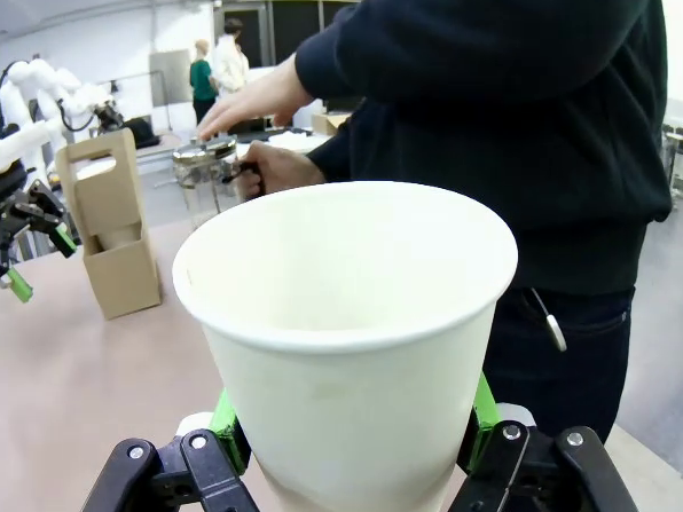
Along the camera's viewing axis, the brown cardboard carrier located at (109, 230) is 21 inches out.
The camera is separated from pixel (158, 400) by 14 inches.
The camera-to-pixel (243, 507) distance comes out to 3 inches.
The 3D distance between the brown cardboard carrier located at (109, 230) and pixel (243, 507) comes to 23 inches.
